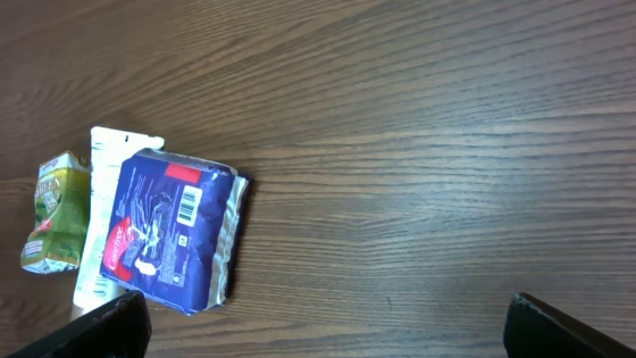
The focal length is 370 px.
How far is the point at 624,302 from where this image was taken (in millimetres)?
242

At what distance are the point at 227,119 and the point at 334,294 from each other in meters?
0.204

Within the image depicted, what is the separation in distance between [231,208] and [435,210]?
6.91 inches

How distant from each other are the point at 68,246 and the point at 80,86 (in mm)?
212

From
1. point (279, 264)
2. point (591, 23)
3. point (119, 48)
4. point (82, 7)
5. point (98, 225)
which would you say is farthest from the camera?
point (82, 7)

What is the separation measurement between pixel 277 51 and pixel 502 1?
20.4 cm

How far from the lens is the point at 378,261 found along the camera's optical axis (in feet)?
1.014

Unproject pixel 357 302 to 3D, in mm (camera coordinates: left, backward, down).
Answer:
(-34, -313, 105)

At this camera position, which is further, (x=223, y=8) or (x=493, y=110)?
(x=223, y=8)

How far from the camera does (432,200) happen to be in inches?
11.67

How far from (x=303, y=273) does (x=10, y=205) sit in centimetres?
45.2

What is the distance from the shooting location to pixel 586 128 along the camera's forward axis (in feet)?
0.849

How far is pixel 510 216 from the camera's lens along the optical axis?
273mm

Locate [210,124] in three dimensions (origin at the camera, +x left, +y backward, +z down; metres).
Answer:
(0.113, -0.391, -0.058)

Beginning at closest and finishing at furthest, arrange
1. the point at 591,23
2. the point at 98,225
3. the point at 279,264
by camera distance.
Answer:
the point at 591,23 → the point at 279,264 → the point at 98,225

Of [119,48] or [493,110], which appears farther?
[119,48]

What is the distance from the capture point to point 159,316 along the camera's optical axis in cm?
39.5

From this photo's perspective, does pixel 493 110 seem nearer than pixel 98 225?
Yes

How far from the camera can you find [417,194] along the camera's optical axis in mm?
301

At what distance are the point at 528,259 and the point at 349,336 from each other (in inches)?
6.13

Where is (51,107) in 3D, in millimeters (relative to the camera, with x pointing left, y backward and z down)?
(359, -498, -97)

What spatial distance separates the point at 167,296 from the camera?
0.322m

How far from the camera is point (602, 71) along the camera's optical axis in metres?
0.258
